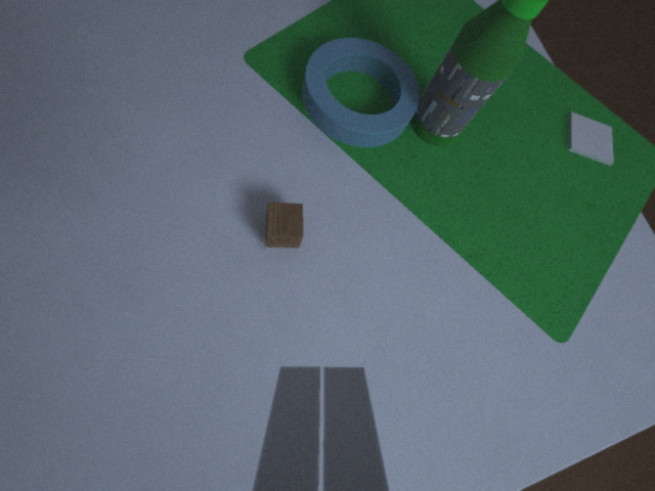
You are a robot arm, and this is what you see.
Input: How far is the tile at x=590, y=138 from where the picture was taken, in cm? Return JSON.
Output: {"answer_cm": 43.4}
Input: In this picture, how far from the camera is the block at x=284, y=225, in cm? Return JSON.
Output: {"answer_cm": 29.7}
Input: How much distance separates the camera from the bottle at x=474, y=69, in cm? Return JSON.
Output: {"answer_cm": 30.4}
